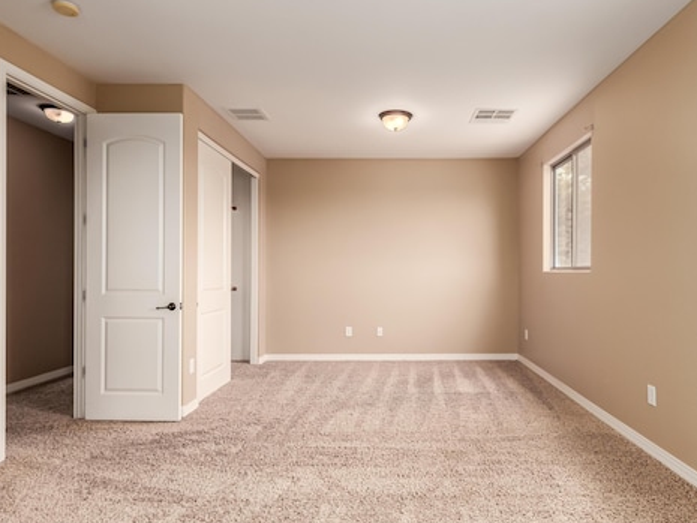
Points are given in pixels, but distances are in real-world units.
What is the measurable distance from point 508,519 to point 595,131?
2.98 metres

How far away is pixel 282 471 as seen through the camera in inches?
106

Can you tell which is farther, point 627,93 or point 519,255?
point 519,255

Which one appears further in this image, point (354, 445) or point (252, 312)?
point (252, 312)

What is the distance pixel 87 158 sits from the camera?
12.5 feet

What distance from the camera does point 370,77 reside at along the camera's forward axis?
354cm

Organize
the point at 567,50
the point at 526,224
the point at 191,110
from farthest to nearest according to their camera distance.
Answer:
the point at 526,224 > the point at 191,110 > the point at 567,50

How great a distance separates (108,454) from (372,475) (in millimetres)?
1690

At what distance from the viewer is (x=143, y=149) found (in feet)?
12.4

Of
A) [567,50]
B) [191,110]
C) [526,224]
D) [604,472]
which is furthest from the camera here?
[526,224]

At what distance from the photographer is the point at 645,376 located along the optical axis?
277 cm

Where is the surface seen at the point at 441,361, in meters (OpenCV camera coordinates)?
(1.20, 1.29, 5.80)

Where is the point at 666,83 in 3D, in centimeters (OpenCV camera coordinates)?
(189, -106, 260)

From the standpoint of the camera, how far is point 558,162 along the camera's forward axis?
4664 millimetres

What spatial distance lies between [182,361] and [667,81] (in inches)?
153

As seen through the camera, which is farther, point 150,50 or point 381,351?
point 381,351

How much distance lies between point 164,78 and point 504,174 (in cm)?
407

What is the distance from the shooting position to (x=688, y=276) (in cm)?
235

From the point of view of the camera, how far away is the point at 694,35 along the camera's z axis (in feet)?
7.68

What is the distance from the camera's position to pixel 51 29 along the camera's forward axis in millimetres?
3111

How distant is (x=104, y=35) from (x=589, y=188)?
12.4ft

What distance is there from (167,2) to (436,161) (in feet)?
13.0

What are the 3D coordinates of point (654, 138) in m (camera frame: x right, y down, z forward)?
(1.90, -0.76, 2.71)
